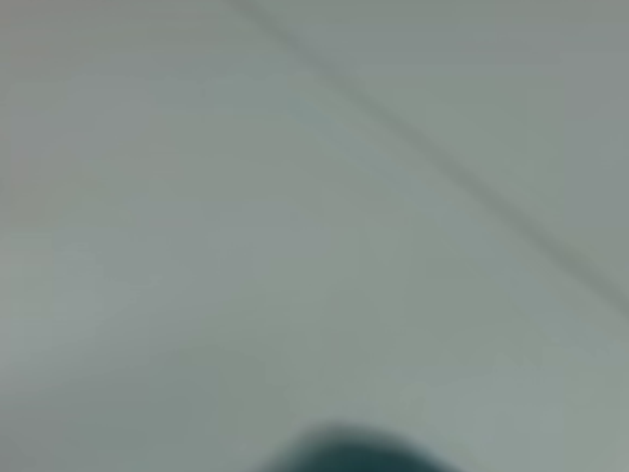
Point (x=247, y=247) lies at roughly 20.9 in from the camera.
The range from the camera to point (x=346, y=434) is 17.8 in.
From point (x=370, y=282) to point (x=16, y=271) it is 5.5 in.
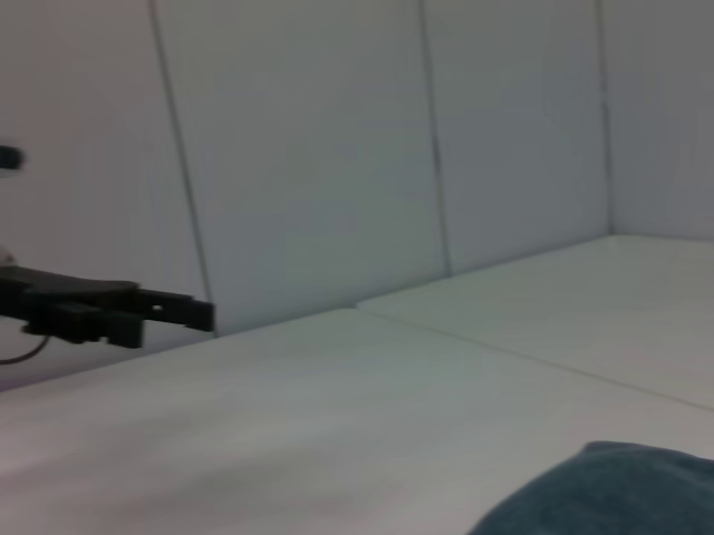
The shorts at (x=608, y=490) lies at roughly 15.5 in from the camera.
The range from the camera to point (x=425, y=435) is 20.0 in.
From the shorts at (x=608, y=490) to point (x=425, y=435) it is 5.8 in.
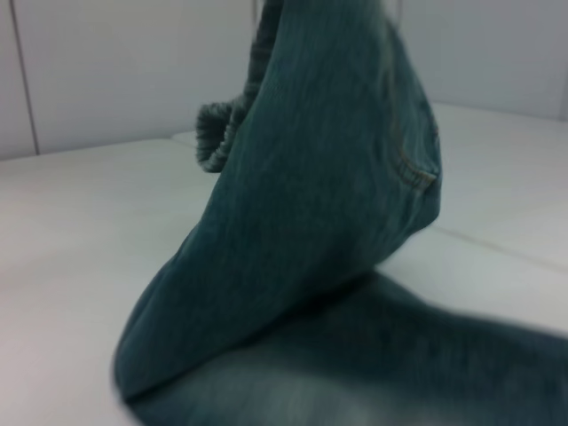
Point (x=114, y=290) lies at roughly 15.2 in from the camera.
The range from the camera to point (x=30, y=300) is 14.7 in.
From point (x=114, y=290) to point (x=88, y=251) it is 3.1 in.
